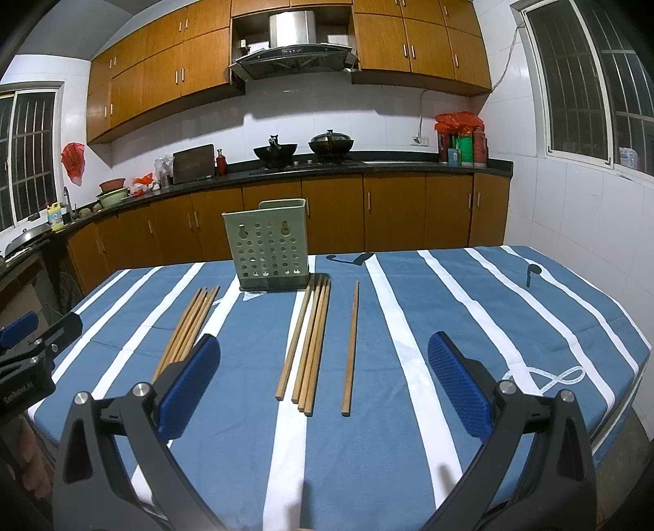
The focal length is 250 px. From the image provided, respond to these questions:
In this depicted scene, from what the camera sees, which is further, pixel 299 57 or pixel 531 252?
pixel 299 57

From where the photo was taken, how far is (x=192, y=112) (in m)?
1.730

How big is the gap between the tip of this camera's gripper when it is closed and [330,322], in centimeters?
22.5

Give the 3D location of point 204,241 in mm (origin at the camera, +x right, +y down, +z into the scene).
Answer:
(-860, -178, 1635)

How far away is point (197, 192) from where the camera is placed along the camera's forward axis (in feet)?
4.885

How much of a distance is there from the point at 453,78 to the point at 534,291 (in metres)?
1.886

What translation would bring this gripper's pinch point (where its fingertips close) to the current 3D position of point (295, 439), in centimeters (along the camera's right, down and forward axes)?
(-2.9, 12.1, 5.9)

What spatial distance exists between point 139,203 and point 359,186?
1.637 metres

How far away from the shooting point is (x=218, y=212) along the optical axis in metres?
1.556

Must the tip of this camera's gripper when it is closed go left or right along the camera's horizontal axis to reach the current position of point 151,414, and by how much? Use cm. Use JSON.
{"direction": "left", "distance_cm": 5.6}

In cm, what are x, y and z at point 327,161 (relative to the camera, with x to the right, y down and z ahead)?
(1.4, -75.6, 170.5)

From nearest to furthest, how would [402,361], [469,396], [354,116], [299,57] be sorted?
[469,396] < [402,361] < [299,57] < [354,116]

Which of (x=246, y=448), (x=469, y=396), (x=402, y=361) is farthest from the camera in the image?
(x=402, y=361)

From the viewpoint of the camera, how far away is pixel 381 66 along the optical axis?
4.408ft

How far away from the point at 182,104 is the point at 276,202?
2.012 m

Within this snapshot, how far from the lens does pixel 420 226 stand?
1.635 m

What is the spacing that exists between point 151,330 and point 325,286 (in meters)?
0.315

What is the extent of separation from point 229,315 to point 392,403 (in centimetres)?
27.5

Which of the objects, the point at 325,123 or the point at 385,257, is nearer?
the point at 385,257

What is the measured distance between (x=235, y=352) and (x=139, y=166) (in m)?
2.625

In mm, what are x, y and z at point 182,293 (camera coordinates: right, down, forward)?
(-287, 54, 442)

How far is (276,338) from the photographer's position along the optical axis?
0.325 metres

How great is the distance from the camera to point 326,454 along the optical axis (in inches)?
6.78

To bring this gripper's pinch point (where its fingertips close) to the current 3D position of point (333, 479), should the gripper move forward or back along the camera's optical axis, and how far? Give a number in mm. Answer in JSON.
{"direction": "forward", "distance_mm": 20}

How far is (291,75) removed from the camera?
165.8 centimetres

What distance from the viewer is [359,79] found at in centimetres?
158.4

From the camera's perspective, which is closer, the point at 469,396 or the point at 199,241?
the point at 469,396
